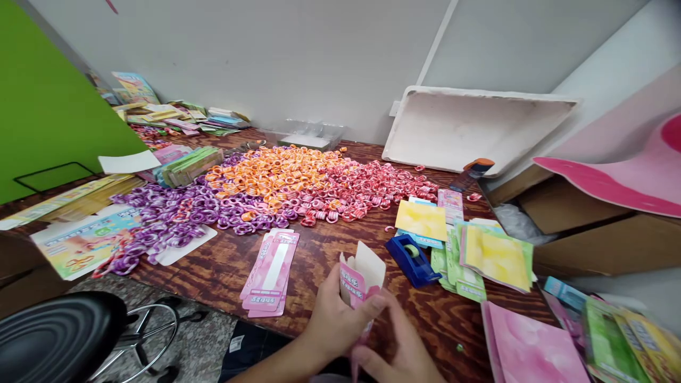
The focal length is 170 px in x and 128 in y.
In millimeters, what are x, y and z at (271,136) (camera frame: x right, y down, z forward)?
(-372, -465, 1020)

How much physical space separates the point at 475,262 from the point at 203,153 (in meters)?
1.026

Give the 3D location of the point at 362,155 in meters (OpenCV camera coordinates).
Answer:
(0.178, -0.306, 1.015)

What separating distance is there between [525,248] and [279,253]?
0.732 meters

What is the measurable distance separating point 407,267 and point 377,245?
0.112 m

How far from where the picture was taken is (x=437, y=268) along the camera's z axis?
45.4 centimetres

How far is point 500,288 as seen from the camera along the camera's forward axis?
17.63 inches

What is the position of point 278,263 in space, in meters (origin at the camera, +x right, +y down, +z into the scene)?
(-0.145, 0.247, 0.454)

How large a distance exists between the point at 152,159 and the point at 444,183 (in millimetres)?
1279

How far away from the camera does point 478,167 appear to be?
0.677 m

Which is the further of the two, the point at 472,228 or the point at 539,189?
the point at 539,189

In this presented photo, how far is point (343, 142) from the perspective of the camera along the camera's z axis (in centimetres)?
114.7

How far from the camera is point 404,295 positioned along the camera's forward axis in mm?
412

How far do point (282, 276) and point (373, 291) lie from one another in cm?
31.5

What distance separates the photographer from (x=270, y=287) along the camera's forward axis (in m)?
0.407

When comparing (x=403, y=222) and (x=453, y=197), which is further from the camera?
(x=453, y=197)

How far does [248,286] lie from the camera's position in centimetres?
40.5

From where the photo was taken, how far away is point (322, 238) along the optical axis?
52.7cm

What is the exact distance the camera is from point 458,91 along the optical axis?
64.1 cm

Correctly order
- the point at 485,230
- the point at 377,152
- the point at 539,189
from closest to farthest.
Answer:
the point at 485,230 < the point at 539,189 < the point at 377,152

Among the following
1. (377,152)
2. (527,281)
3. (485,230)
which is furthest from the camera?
(377,152)

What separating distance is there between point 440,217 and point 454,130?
67.4 centimetres
